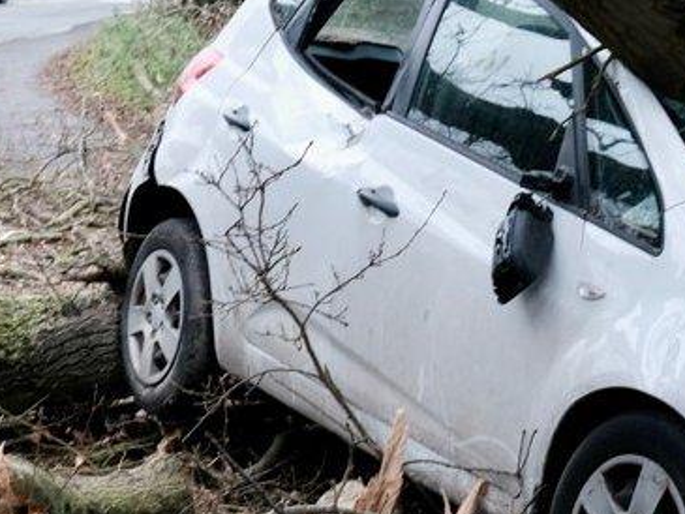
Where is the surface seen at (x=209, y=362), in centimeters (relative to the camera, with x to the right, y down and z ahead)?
(-45, 36, 695)

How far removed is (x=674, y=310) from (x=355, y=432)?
4.31ft

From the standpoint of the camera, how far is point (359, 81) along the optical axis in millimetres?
6733

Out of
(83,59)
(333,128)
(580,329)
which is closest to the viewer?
(580,329)

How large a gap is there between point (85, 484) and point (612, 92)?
1.80 meters

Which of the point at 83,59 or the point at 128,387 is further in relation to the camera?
the point at 83,59

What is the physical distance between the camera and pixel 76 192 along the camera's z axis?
1139 cm

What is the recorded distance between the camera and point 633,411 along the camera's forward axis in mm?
4986

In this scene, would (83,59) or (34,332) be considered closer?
(34,332)

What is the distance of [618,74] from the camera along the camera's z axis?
18.5ft

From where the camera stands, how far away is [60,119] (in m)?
18.3

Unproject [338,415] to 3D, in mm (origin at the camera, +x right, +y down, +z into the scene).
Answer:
(-11, 493, 6290)

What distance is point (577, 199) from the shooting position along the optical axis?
5.43 meters

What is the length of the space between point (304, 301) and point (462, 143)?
0.79 metres

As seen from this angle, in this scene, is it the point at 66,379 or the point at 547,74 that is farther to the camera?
the point at 66,379

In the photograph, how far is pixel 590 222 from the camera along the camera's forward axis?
535 cm

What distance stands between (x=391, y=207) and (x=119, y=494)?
1267 millimetres

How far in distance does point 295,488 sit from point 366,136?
1.26 meters

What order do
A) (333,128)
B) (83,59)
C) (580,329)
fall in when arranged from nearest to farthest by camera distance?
(580,329), (333,128), (83,59)

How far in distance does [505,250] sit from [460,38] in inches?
44.1

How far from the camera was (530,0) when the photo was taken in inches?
239

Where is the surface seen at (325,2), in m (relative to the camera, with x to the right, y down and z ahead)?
(-0.06, -0.88, 7.05)

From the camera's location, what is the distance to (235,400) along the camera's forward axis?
22.3ft
